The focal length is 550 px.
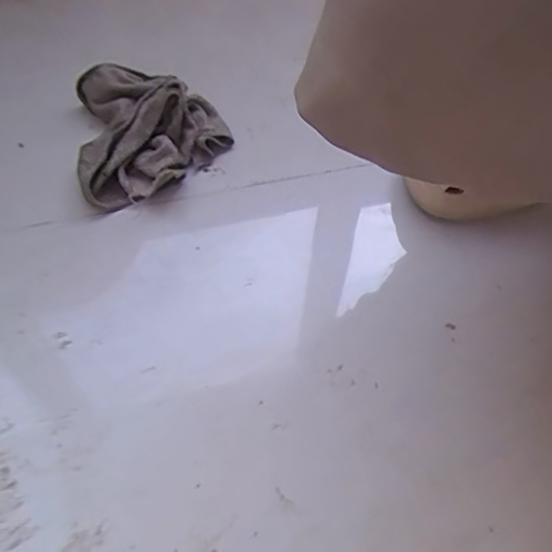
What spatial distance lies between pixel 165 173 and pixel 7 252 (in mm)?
146

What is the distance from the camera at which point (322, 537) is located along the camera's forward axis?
1.134ft

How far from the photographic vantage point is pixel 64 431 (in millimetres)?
373

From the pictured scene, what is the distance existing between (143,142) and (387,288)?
0.835 ft

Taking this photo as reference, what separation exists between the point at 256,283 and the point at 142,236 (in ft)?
0.353

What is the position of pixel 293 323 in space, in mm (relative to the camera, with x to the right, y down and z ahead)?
(14, 37, 429)

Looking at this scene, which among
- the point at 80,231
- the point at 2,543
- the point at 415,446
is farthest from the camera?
the point at 80,231

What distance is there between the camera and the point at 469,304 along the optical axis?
442mm

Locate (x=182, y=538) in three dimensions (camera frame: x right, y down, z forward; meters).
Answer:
(-0.058, 0.162, 0.340)

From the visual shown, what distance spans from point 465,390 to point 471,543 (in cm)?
10.4

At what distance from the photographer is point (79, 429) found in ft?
1.228

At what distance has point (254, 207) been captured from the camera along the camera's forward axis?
1.638 ft

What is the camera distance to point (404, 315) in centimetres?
43.6

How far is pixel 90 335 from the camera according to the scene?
41.6 centimetres

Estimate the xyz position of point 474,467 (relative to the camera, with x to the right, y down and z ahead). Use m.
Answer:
(0.133, 0.129, 0.370)

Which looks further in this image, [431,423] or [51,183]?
[51,183]

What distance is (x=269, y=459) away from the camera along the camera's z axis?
371 millimetres

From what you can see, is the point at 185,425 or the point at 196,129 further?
the point at 196,129

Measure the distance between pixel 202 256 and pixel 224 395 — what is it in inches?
4.98

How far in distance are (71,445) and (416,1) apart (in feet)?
1.090

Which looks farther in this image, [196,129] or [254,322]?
[196,129]

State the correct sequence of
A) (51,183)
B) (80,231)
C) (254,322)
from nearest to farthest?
1. (254,322)
2. (80,231)
3. (51,183)

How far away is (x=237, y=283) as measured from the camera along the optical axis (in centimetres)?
45.0
